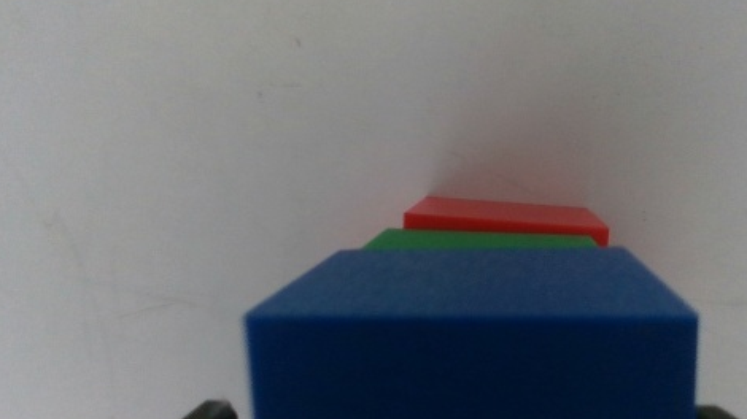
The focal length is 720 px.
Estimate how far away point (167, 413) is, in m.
0.252
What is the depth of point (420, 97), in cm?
22.5
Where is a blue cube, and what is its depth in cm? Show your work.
Location: (474, 395)
Endpoints: (253, 398), (693, 398)
Size in the image = 693 − 253 = 440 px
True size ≈ 6.3 cm
Distance from the camera = focal length × true size / size in the image = 720 × 6.3 / 440 = 10.3 cm
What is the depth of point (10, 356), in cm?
25.4
